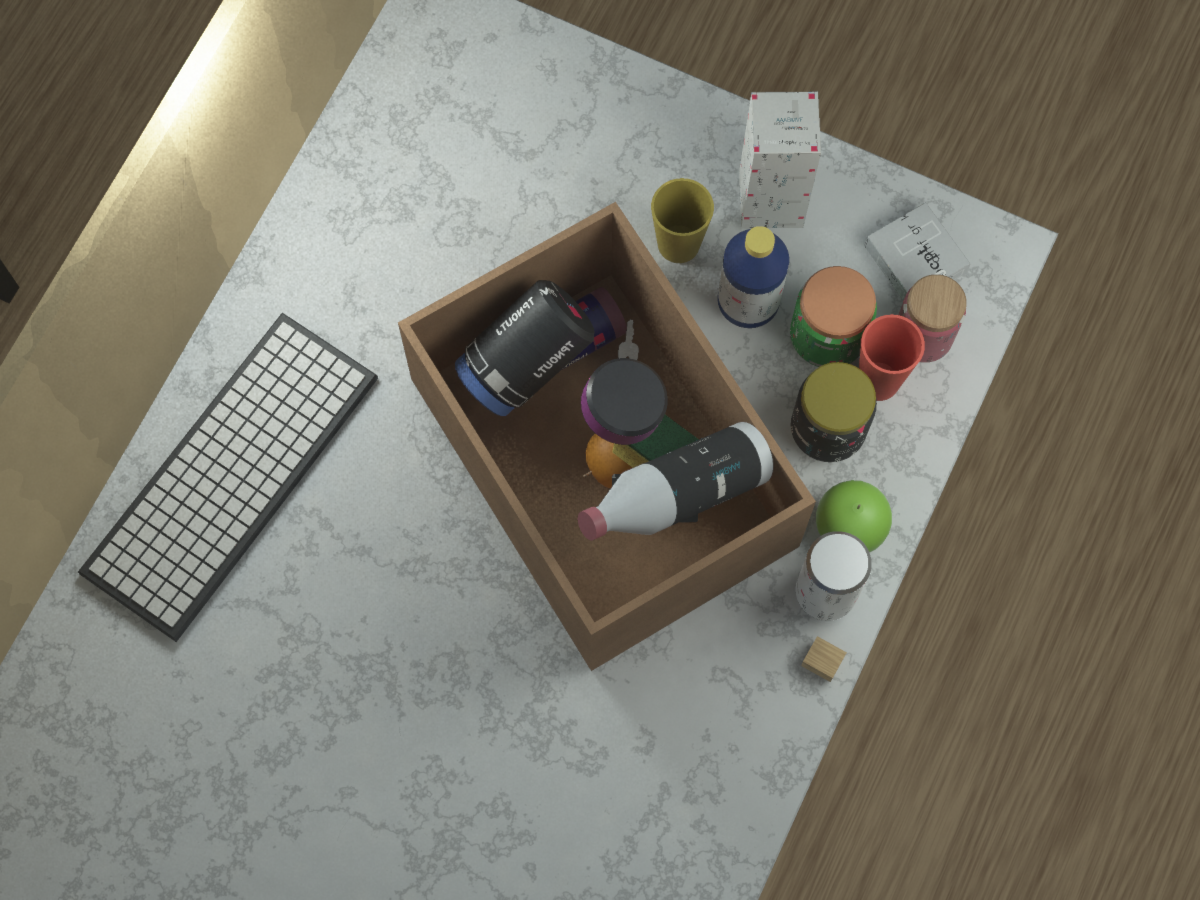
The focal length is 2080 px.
Question: Please compute the straight-line distance between point <463, 325> and the jar at <833, 412>.
Answer: 0.40m

Question: distance from point <444, 362> to the box at <915, 250>?
Answer: 0.53m

Question: Let me know the depth of the jar at <833, 412>.
Answer: 2.16m

Question: How far does the keyboard at <228, 476> lie from the point of view of this shot?
Answer: 2.23m

Question: How much distance separates the camera from point <177, 201>?
Answer: 2.09m

Question: So how far away from us is the box at <915, 250> in this picture?
Answer: 2.30m

